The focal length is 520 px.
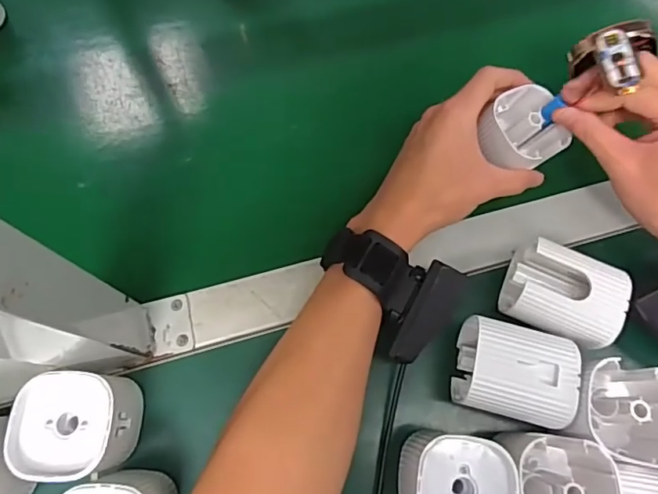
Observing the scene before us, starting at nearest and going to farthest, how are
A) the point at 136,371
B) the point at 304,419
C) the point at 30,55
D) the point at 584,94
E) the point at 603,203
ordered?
the point at 304,419 < the point at 584,94 < the point at 136,371 < the point at 603,203 < the point at 30,55

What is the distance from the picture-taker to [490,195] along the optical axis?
1.169 ft

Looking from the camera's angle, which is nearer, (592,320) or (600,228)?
(592,320)

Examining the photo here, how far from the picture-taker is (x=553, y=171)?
16.86 inches

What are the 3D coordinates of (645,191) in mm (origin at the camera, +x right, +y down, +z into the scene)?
(203, -36, 331)

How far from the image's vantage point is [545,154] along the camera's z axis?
1.212 ft

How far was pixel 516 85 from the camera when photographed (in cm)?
36.5

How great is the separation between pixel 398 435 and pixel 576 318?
137 mm

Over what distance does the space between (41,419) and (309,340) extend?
155 mm

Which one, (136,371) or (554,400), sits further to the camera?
(136,371)

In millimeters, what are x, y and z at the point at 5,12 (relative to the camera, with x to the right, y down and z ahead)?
(-297, -215, 451)

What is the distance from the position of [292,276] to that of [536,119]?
207 millimetres

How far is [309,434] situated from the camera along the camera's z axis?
0.30 m

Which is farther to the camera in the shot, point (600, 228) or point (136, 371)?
point (600, 228)

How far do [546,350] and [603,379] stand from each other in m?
0.07

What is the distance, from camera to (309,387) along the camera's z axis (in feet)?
0.99

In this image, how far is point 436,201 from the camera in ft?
1.14

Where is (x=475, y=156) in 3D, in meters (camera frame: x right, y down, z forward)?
(0.100, -0.063, 0.350)

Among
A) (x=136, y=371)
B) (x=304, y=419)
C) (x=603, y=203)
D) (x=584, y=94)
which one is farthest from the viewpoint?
(x=603, y=203)

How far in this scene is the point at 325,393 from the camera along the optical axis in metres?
0.31

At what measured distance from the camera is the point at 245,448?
291 millimetres

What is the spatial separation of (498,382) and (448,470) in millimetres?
57

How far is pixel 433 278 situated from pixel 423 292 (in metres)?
0.01
